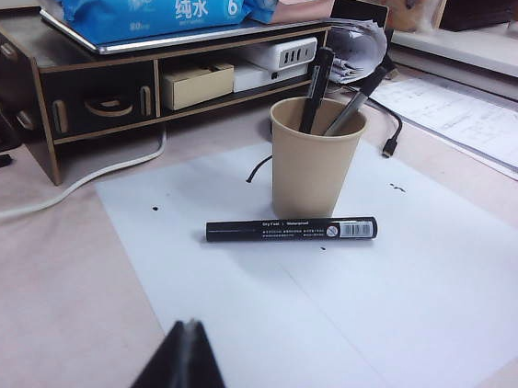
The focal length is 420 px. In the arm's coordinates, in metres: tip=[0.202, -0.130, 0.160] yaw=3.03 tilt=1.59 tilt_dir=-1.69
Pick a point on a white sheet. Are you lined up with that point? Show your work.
White sheet: pixel (297, 296)
Going straight down, the gripper lands: below the picture
Error right in the picture ≈ 0.060 m
Error up in the picture ≈ 0.149 m
Picture right, in the arm's axes = (cos(yaw), sin(yaw)) = (cos(3.03), sin(3.03)) = (-0.994, 0.111)
Picture up, in the arm's axes = (-sin(yaw), cos(yaw)) = (-0.111, -0.994)
Move = error right * picture right + error up * picture up = 0.060 * (-0.994, 0.111) + 0.149 * (-0.111, -0.994) = (-0.076, -0.141) m
Target = tip + move = (0.202, -0.130) + (-0.076, -0.141) = (0.126, -0.271) m
Distance to move = sqrt((-0.076)^2 + (-0.141)^2) = 0.160 m
Lined up (within 0.02 m)? 0.160 >= 0.02, so no
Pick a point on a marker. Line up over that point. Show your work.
Marker: pixel (293, 229)
Going straight down, the gripper lands: below the picture
Error right in the picture ≈ 0.062 m
Error up in the picture ≈ 0.203 m
Picture right, in the arm's axes = (cos(yaw), sin(yaw)) = (cos(3.03), sin(3.03)) = (-0.994, 0.111)
Picture up, in the arm's axes = (-sin(yaw), cos(yaw)) = (-0.111, -0.994)
Move = error right * picture right + error up * picture up = 0.062 * (-0.994, 0.111) + 0.203 * (-0.111, -0.994) = (-0.084, -0.195) m
Target = tip + move = (0.202, -0.130) + (-0.084, -0.195) = (0.118, -0.325) m
Distance to move = sqrt((-0.084)^2 + (-0.195)^2) = 0.212 m
Lined up before the move (within 0.02 m)? 0.212 >= 0.02, so no
